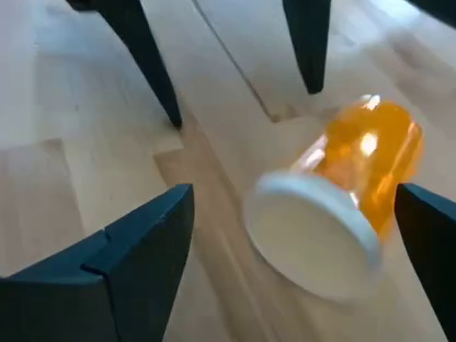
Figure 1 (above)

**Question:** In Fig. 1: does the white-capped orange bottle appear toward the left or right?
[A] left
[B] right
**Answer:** [B]

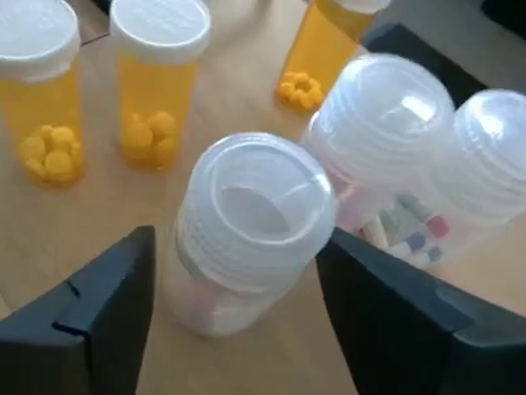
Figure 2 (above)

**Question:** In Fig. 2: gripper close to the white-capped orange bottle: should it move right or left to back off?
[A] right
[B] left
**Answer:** [A]

